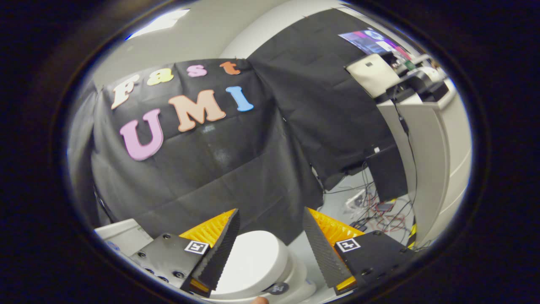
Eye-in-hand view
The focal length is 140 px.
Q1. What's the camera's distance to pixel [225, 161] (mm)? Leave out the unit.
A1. 781

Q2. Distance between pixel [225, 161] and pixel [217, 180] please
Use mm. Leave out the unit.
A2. 138

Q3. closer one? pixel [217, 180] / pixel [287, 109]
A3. pixel [217, 180]

